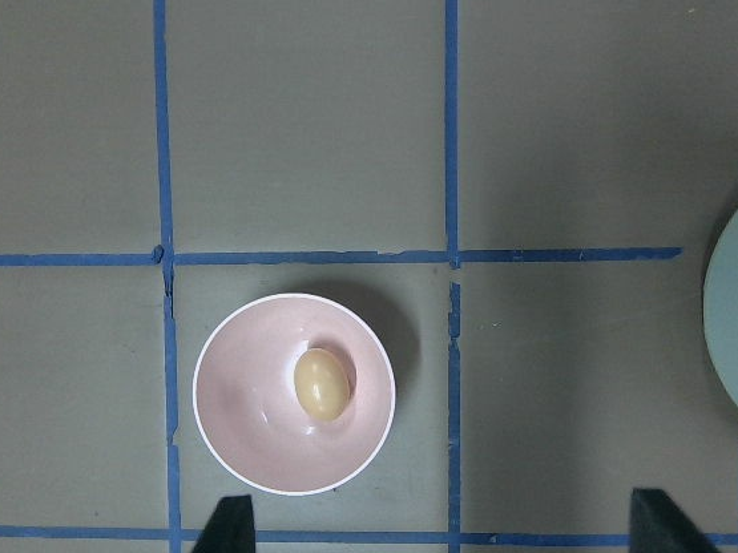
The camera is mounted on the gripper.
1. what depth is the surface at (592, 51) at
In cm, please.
49.2 cm
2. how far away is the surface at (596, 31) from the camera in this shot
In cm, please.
49.1 cm
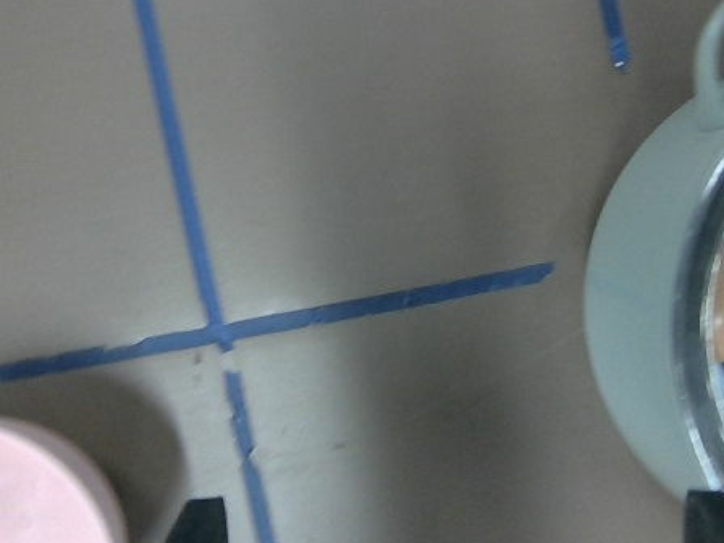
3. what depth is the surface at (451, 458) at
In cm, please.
45.5 cm
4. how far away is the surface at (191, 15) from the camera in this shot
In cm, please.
43.0 cm
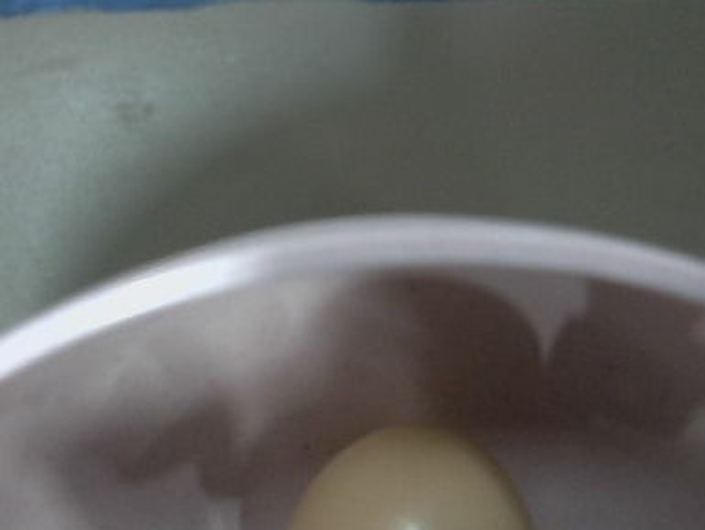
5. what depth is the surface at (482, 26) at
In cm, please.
13.5 cm
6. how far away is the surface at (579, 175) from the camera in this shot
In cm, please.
14.3 cm
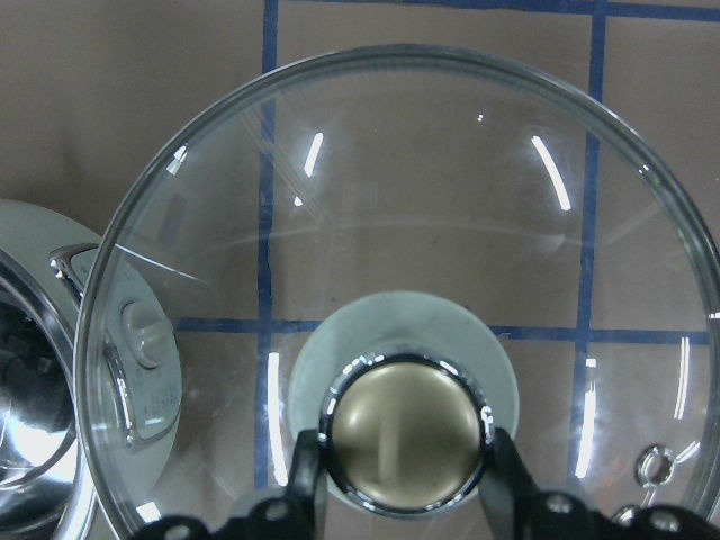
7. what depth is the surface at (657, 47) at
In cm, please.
37.5 cm
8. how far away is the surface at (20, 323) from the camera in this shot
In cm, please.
33.0 cm
